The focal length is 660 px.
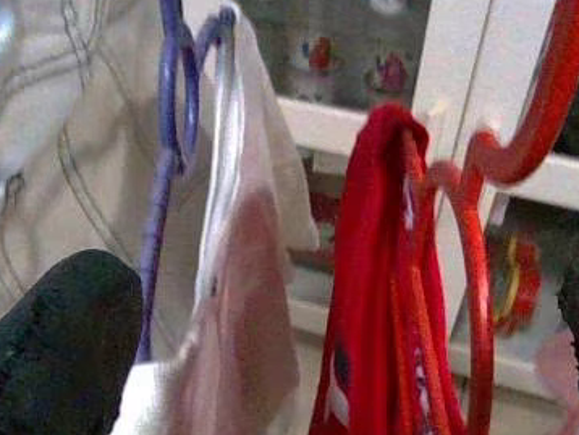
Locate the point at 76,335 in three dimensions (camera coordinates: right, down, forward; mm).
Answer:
(-26, 15, 80)

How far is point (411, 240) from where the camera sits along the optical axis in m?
0.246

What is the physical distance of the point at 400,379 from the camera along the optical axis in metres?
0.244

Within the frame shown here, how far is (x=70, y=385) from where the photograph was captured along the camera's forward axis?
0.245ft

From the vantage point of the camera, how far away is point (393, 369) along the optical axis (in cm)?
25.1

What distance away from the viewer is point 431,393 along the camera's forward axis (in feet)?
0.704

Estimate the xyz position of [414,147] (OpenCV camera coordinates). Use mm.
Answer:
(50, -28, 259)

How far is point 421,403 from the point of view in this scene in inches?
8.80

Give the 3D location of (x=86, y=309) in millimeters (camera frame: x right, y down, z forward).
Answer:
(-26, 12, 85)

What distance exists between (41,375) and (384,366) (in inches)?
7.77

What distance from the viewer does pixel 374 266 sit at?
0.850 feet

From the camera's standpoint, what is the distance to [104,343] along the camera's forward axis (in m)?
0.086

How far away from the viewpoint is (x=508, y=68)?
71.5 cm
